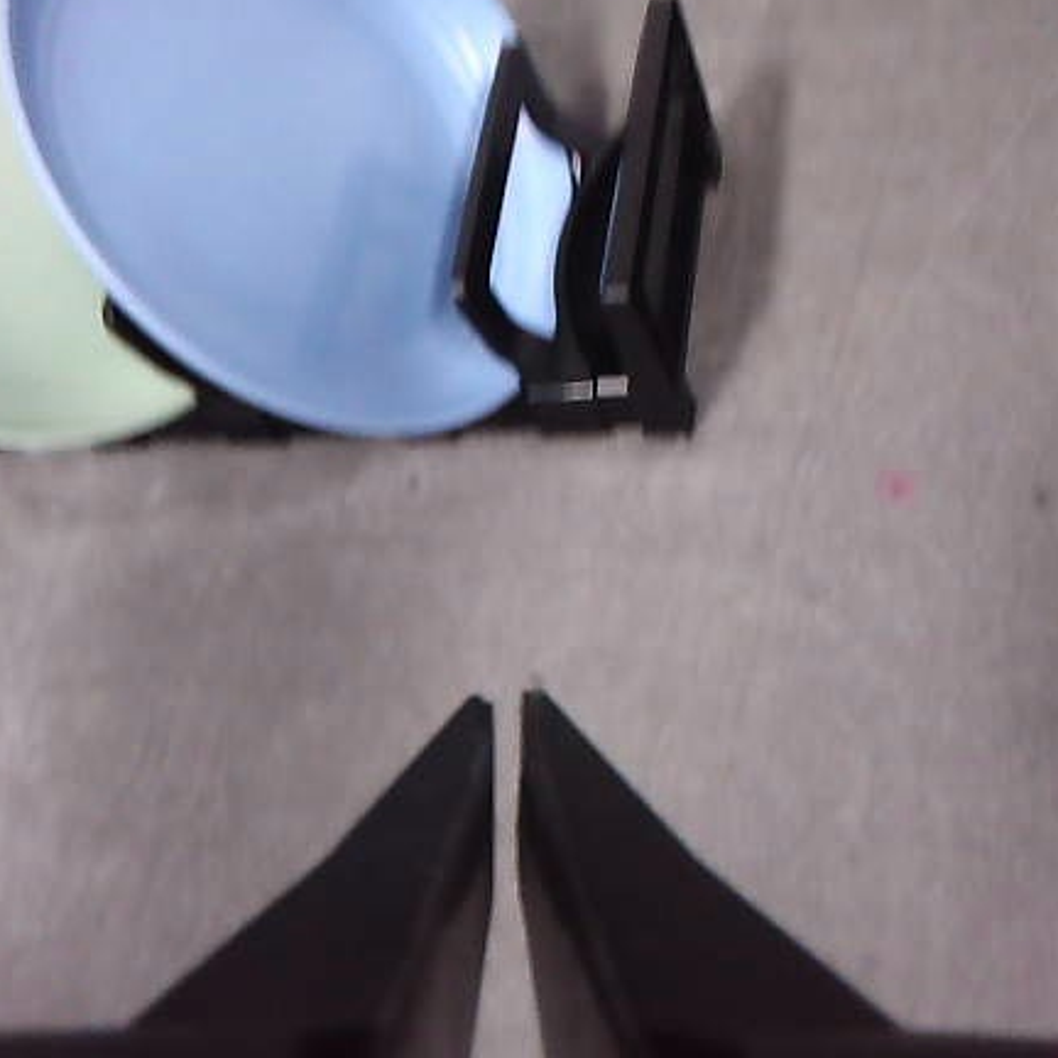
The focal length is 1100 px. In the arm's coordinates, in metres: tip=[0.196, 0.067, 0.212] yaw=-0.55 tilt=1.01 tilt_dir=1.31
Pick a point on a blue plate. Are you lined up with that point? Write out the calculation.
Blue plate: pixel (251, 155)
Spot straight below the gripper: (817, 987)
Error right in the picture ≈ -0.119 m
Error up in the picture ≈ 0.224 m
Picture right, in the arm's axes = (cos(yaw), sin(yaw)) = (cos(-0.55), sin(-0.55)) = (0.853, -0.523)
Picture up, in the arm's axes = (-sin(yaw), cos(yaw)) = (0.523, 0.853)
Move = error right × picture right + error up × picture up = -0.119 × (0.853, -0.523) + 0.224 × (0.523, 0.853) = (0.016, 0.253) m
Goal = tip + move = (0.196, 0.067) + (0.016, 0.253) = (0.212, 0.320) m
Distance to move = √(0.016² + 0.253²) = 0.254 m
Lined up (within 0.02 m)? 0.254 ≥ 0.02, so no
